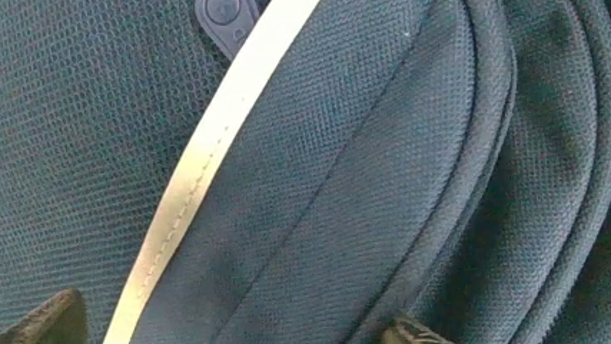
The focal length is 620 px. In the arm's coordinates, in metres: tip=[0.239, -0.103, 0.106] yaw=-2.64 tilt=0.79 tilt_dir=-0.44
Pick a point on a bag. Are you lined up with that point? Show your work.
Bag: pixel (306, 109)
Where the gripper would land if it went straight down: (222, 300)
Gap right in the image ≈ 0.022 m
Gap up in the image ≈ 0.047 m
Image right, in the arm's axes = (cos(yaw), sin(yaw)) = (cos(-2.64), sin(-2.64)) = (-0.877, -0.481)
Image up, in the arm's axes = (-sin(yaw), cos(yaw)) = (0.481, -0.877)
Move = gap right · image right + gap up · image up = 0.022 · (-0.877, -0.481) + 0.047 · (0.481, -0.877) = (0.003, -0.052) m
Target = tip + move = (0.239, -0.103) + (0.003, -0.052) = (0.242, -0.155) m
Length of the move = √(0.003² + (-0.052)²) = 0.052 m
Lined up (within 0.02 m)? 0.052 ≥ 0.02, so no
